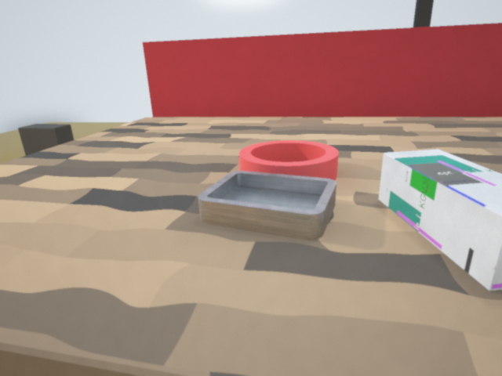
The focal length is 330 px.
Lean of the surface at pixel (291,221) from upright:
0°
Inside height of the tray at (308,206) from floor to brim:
12 millimetres
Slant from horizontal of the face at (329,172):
90°
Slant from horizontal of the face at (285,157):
90°
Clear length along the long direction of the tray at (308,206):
80 millimetres
